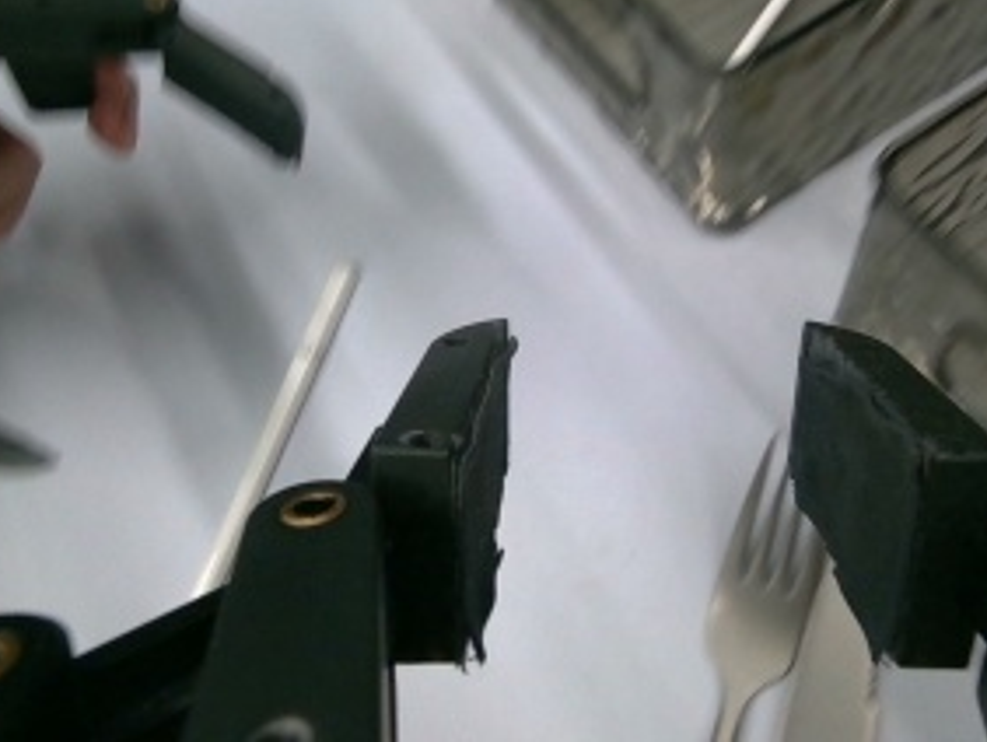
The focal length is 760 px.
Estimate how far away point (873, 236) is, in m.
0.172
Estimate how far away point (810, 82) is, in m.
0.194
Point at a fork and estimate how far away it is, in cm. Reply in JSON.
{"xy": [775, 547], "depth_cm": 19.9}
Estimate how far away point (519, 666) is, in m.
0.201
